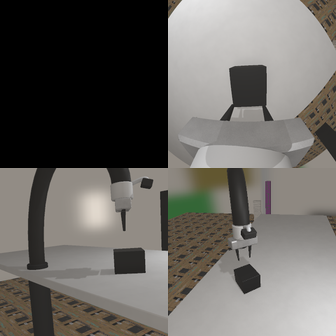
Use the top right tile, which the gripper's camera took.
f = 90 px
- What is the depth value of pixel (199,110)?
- Maybe 31.4 centimeters.
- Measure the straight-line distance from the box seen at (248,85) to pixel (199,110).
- They're about 25.9 centimeters apart.
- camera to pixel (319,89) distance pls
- That's 30.1 centimeters.
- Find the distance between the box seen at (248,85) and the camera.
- Around 21.1 centimeters.
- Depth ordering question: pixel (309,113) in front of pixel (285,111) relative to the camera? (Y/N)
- N.
